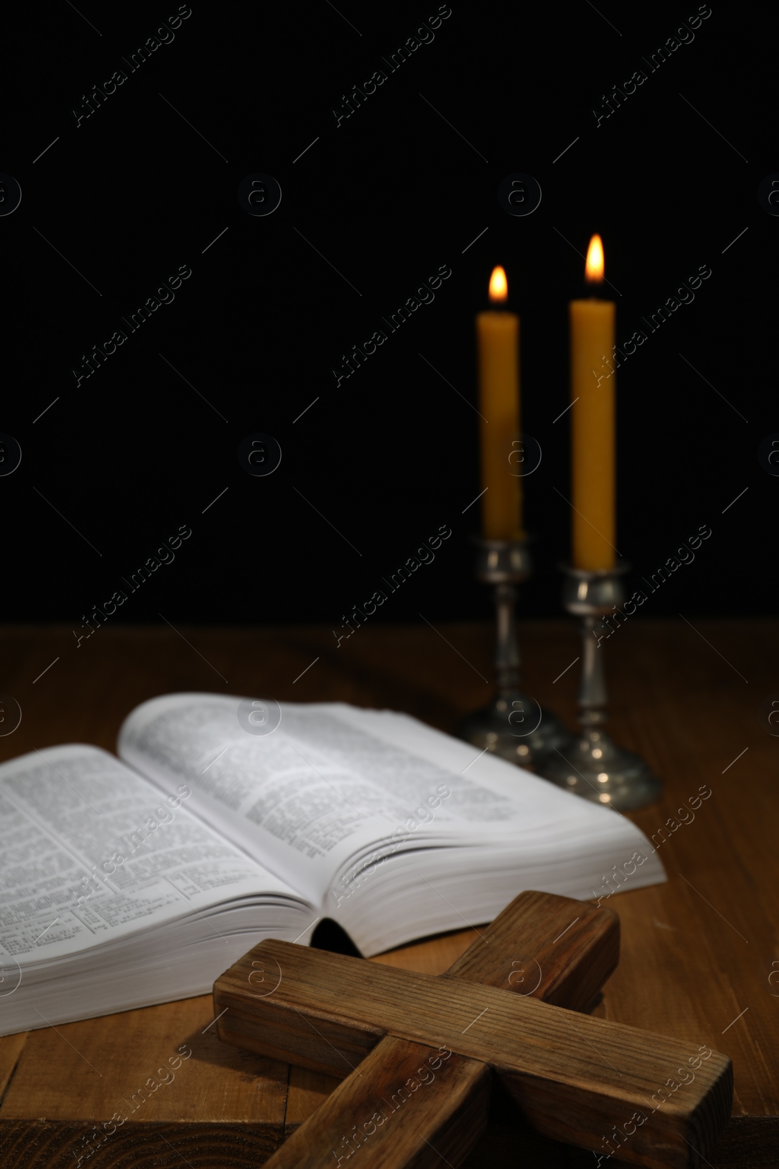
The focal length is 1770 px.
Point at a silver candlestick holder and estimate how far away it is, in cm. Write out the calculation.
Position in the image: (593, 745)
Edges: (584, 570), (605, 803)
Span in the image = √((605 − 584)² + (803 − 570)²) = 234 px
Actual span ≈ 11.1 cm
Distance from the camera = focal length × actual span / span in the image = 1770 × 11.1 / 234 = 84.0 cm
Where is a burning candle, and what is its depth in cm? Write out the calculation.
Position in the image: (592, 420)
Edges: (592, 237), (592, 567)
Span in the image = 567 − 237 = 330 px
Actual span ≈ 15.2 cm
Distance from the camera = focal length × actual span / span in the image = 1770 × 15.2 / 330 = 81.5 cm
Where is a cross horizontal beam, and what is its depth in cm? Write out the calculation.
Position in the image: (484, 1031)
Edges: (221, 979), (729, 1108)
Span in the image = √((729 − 221)² + (1108 − 979)²) = 524 px
Actual span ≈ 18.0 cm
Distance from the camera = focal length × actual span / span in the image = 1770 × 18.0 / 524 = 60.8 cm
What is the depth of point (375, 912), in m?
0.704
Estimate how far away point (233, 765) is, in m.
0.784
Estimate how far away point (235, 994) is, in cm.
63.3
